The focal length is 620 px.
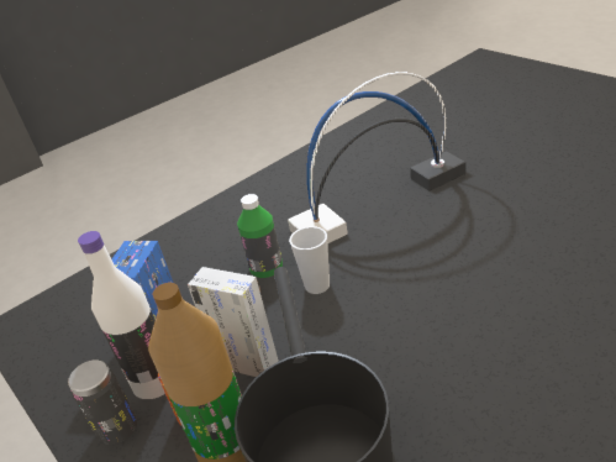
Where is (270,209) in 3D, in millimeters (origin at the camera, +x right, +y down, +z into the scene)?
(-83, -48, 1392)

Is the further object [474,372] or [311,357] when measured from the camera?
[474,372]

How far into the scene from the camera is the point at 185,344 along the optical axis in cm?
73.3

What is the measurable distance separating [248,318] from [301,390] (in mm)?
133

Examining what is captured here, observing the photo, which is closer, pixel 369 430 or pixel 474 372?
pixel 369 430

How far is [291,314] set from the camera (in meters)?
0.927

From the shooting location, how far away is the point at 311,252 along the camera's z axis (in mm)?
1075

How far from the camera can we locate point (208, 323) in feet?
2.493

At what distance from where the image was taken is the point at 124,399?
0.925 metres

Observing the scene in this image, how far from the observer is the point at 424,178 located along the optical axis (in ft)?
4.425

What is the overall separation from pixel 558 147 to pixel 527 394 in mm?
720

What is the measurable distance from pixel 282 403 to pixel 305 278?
27.4 centimetres

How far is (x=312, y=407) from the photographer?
0.937 metres

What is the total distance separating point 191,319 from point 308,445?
0.284m

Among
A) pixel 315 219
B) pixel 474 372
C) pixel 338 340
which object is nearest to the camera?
pixel 474 372

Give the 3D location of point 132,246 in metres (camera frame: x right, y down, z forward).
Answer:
(-0.299, 0.026, 1.067)

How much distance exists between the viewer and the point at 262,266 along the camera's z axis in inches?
46.74

